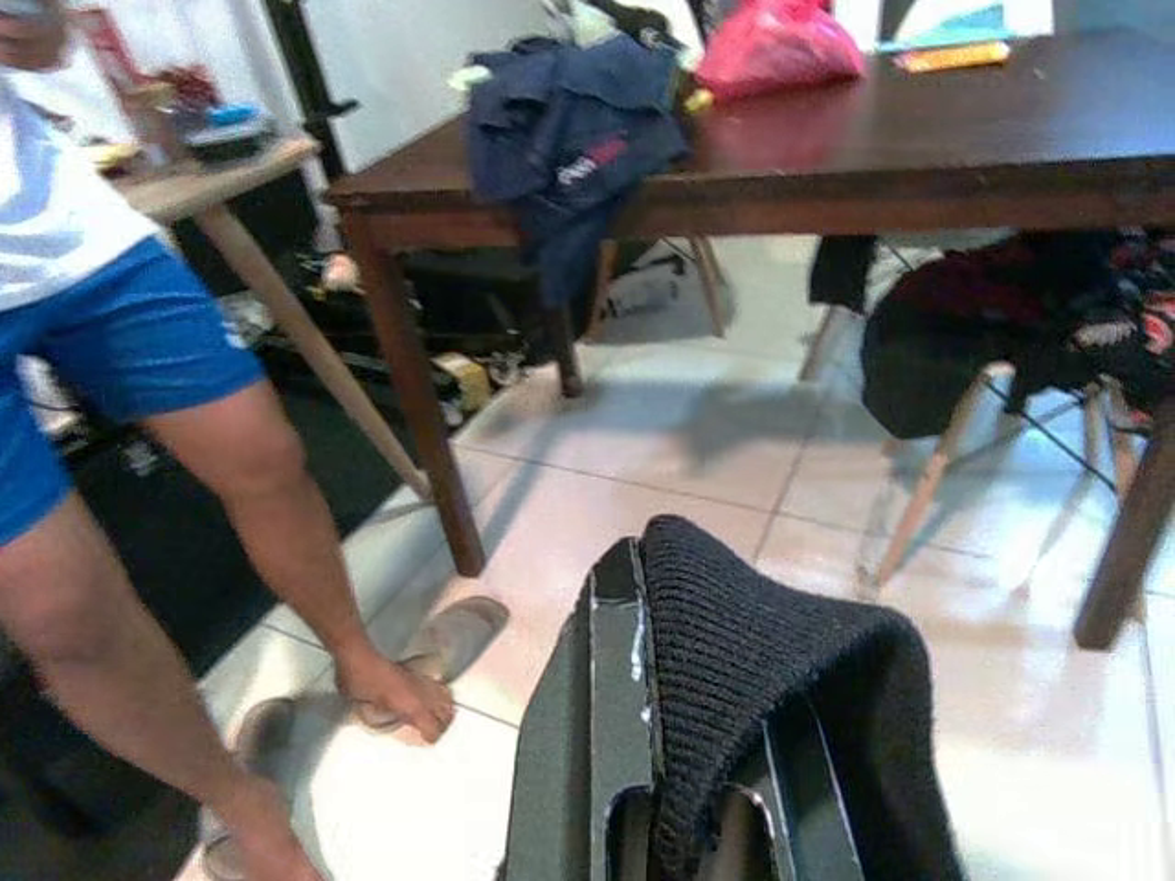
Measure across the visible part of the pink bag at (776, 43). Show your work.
Real size ≈ 18.4 cm
Edges: (702, 56), (847, 31)
Apparent size = √((847 − 702)² + (56 − 31)²) = 147 px
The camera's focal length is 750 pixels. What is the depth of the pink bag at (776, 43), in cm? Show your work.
Distance = focal length × real size ÷ apparent size = 750 × 18.4 ÷ 147 = 93.9 cm
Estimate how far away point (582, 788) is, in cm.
6.4
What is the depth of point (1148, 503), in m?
0.844
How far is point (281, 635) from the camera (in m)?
1.256
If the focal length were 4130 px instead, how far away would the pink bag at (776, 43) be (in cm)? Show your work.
Distance = focal length × real size ÷ apparent size = 4130 × 18.4 ÷ 147 = 517.0 cm
